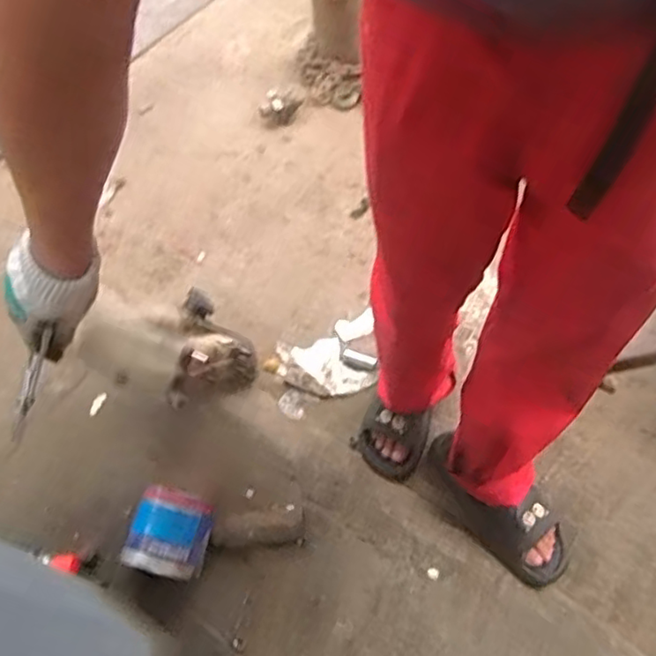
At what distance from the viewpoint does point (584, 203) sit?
542mm

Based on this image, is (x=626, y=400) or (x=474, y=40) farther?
(x=626, y=400)

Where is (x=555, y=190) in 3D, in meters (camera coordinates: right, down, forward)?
(0.237, -0.143, 0.647)

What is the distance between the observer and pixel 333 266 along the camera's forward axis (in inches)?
52.53

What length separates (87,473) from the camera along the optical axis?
1093 millimetres

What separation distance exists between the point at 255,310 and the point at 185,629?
60.2 centimetres

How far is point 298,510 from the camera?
1.02 metres

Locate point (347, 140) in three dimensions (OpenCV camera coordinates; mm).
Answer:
(48, -452, 1496)

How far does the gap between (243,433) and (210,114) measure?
0.90 metres

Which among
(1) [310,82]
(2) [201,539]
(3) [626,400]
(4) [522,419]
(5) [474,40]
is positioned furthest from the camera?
(1) [310,82]

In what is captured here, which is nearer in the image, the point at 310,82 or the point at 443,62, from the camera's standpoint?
the point at 443,62

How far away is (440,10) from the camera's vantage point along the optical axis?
0.49 m

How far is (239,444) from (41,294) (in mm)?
613

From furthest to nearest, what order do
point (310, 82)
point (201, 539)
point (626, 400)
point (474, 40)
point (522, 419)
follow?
point (310, 82) > point (626, 400) > point (201, 539) > point (522, 419) > point (474, 40)

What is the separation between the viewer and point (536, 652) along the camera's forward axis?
2.908 feet

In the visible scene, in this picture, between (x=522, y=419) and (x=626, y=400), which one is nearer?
(x=522, y=419)

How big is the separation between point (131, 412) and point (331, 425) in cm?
37.0

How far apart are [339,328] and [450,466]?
0.36m

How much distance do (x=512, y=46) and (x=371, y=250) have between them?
0.86 metres

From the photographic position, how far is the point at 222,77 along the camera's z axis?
1.70m

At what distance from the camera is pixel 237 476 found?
1104 mm

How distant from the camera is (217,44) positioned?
174.6 cm

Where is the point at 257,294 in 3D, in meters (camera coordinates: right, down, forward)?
(-0.149, -0.070, 1.306)
